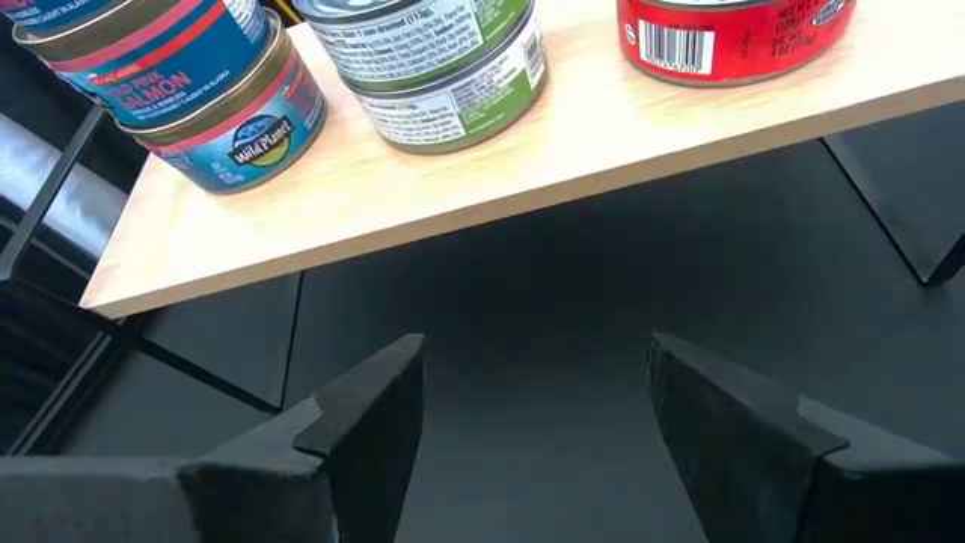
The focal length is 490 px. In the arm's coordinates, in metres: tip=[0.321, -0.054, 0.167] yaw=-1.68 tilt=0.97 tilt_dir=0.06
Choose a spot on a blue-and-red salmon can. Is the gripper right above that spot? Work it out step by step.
Blue-and-red salmon can: at (159, 53)
Going straight down, the gripper lands at: (590, 505)
Offset right in the image ≈ -0.128 m
Offset up in the image ≈ 0.125 m
Image right, in the arm's axes = (cos(yaw), sin(yaw)) = (cos(-1.68), sin(-1.68)) = (-0.109, -0.994)
Image up, in the arm's axes = (-sin(yaw), cos(yaw)) = (0.994, -0.109)
Move = offset right × image right + offset up × image up = -0.128 × (-0.109, -0.994) + 0.125 × (0.994, -0.109) = (0.138, 0.114) m
Goal = tip + move = (0.321, -0.054) + (0.138, 0.114) = (0.459, 0.060) m
Length of the move = √(0.138² + 0.114²) = 0.179 m
Lined up (within 0.02 m)? 0.179 ≥ 0.02, so no
